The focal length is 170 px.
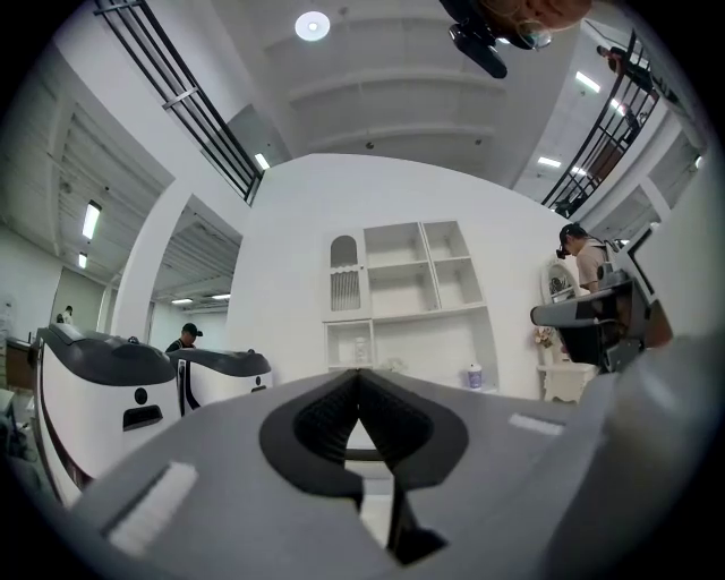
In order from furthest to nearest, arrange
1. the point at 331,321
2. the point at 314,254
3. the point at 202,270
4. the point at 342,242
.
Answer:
1. the point at 202,270
2. the point at 314,254
3. the point at 342,242
4. the point at 331,321

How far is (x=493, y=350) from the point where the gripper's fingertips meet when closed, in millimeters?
1083

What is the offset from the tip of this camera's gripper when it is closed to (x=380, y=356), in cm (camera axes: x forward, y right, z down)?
(100.5, 13.0, 41.7)

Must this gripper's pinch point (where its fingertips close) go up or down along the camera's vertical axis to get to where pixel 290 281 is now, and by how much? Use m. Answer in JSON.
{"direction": "up", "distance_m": 0.106}

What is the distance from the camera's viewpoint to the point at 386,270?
1.112 metres

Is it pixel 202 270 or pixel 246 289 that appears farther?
pixel 202 270

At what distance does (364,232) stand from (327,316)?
0.652 meters

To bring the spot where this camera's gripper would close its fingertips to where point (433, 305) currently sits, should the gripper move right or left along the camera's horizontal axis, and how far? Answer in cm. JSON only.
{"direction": "right", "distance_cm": 45.2}

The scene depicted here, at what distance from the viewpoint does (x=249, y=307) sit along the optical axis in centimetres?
141.3

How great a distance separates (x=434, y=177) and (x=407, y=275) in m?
1.257

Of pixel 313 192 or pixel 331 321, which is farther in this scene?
pixel 313 192

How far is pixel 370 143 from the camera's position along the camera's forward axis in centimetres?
375.7

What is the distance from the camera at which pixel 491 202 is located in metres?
1.375

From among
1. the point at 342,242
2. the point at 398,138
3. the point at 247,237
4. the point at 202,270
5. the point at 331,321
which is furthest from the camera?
the point at 398,138

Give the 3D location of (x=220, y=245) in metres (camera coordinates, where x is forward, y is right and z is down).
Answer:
(2.203, -2.180, -0.664)

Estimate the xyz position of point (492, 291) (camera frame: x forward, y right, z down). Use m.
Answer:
(1.113, 1.007, 0.032)

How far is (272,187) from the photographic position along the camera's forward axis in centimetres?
201.5

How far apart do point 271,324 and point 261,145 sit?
3.941m

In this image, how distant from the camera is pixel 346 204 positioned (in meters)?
1.604

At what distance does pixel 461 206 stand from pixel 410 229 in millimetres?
704

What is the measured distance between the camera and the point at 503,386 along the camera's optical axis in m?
0.887

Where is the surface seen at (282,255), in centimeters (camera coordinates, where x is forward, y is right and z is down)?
(152.4, -73.0, -30.5)

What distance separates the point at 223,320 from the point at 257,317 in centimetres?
380.4

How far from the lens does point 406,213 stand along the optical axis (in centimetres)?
144.7

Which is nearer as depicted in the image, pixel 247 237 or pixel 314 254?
pixel 314 254

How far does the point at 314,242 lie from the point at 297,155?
11.284 ft

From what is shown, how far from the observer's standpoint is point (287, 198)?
72.18 inches
